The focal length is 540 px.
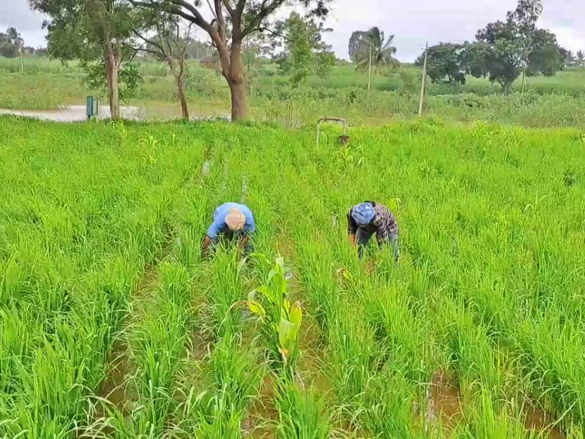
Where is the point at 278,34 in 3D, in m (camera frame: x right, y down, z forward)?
(-0.40, -5.34, 15.48)

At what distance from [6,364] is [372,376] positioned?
1.52m

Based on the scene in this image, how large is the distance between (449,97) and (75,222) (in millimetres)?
26839

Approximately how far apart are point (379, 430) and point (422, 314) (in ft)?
3.00

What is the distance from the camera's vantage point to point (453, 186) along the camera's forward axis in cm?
605

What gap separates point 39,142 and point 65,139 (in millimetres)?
592

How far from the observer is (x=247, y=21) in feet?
51.0

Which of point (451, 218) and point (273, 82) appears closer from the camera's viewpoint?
point (451, 218)

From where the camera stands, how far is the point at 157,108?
26075mm

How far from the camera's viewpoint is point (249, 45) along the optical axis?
23.7 meters

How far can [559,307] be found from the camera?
282 cm

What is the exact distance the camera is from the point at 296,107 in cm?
2020

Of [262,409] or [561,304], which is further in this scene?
[561,304]

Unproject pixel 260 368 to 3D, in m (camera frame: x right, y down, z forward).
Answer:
(-0.14, 0.66, 2.38)

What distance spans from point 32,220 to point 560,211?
463 centimetres

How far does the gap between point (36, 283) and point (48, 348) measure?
949mm

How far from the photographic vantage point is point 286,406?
207cm

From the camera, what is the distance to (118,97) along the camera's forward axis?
15.6m

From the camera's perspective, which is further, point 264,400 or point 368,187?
point 368,187

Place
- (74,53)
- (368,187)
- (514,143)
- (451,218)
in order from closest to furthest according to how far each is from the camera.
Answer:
(451,218), (368,187), (514,143), (74,53)

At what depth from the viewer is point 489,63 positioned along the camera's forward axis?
32.9 metres

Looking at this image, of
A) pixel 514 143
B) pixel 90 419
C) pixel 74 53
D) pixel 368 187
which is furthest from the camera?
pixel 74 53

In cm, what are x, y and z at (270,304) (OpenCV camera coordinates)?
(-12, 47, 296)
